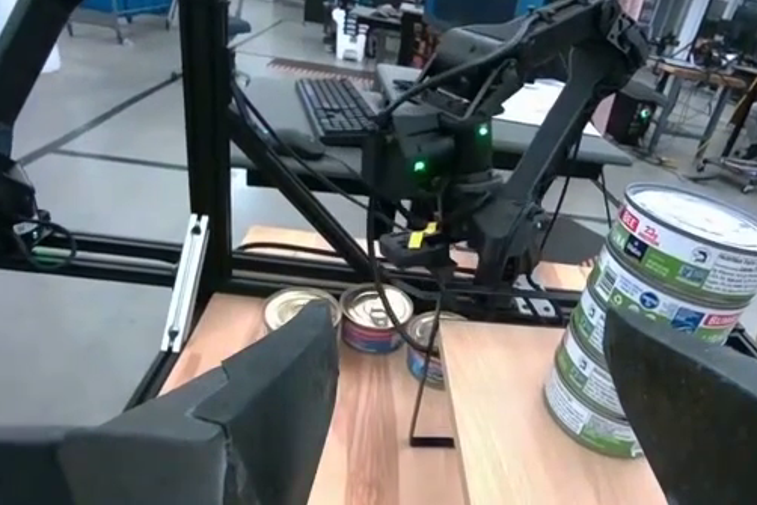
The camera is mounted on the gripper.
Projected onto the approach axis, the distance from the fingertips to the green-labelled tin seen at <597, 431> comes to 15.0 cm.
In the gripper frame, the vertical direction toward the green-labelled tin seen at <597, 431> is down.
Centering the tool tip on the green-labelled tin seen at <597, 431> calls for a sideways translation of 9.3 cm right.
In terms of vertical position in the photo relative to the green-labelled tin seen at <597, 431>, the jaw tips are further up.
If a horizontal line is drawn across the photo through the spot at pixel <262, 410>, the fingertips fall above it.
